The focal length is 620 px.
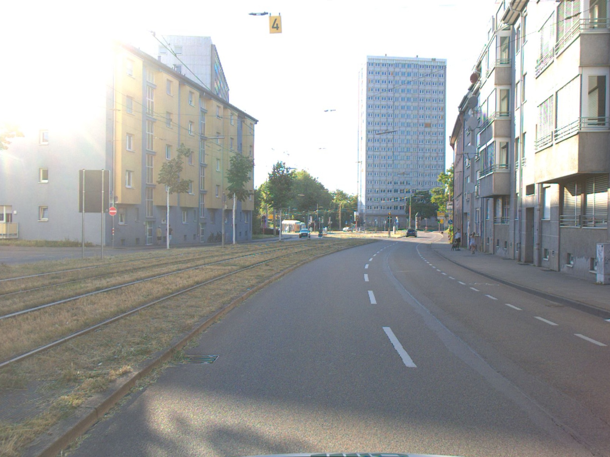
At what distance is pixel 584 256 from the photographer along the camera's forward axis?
20.2m

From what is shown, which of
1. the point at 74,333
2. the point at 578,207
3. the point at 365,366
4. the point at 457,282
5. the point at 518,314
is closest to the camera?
the point at 365,366

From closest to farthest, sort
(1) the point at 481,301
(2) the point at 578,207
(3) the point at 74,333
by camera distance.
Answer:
(3) the point at 74,333 → (1) the point at 481,301 → (2) the point at 578,207

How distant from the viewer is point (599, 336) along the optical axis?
356 inches

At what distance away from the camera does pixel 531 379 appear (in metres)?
6.35

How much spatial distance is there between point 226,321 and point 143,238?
4448 cm

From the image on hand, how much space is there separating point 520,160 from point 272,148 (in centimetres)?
1367

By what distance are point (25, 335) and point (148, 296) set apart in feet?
12.9

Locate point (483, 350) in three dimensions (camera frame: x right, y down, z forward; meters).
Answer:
(2.27, 1.49, 7.78)

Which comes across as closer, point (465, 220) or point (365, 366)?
point (365, 366)

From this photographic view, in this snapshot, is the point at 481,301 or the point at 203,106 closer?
the point at 481,301

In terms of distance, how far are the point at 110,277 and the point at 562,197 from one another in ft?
54.2

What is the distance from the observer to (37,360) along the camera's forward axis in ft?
20.7

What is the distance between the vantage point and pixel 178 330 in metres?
8.26

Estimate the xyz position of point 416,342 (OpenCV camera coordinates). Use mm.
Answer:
(1513, 1483, 8348)

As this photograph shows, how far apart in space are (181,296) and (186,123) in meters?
50.0

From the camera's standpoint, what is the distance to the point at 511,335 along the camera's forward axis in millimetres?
8982

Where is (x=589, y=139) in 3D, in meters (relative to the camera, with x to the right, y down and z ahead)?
(8.30, -2.46, 17.62)

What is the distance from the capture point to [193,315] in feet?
31.5

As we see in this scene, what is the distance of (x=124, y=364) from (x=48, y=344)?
60.2 inches

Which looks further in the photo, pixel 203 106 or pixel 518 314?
pixel 203 106

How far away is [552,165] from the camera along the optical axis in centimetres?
2071

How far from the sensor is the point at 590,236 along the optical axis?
19565mm
